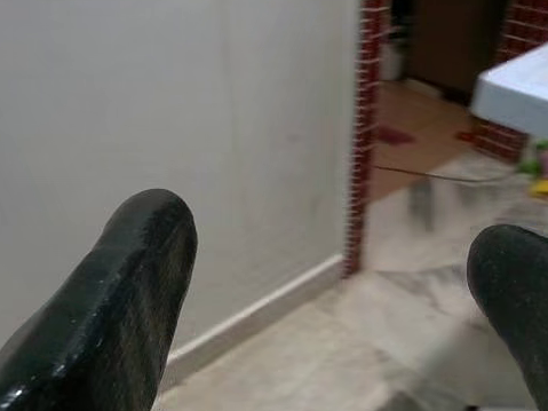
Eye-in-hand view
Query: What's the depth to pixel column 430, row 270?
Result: 123.1 cm.
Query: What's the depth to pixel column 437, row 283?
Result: 119.1 cm.
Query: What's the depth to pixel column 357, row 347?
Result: 104.6 cm.
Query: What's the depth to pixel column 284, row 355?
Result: 104.0 cm.
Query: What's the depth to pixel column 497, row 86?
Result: 47.2 cm.
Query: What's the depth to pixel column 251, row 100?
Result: 82.0 cm.
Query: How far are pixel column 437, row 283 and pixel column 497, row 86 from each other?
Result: 81.4 cm or so.
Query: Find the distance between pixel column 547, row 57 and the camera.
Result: Roughly 53.9 cm from the viewpoint.
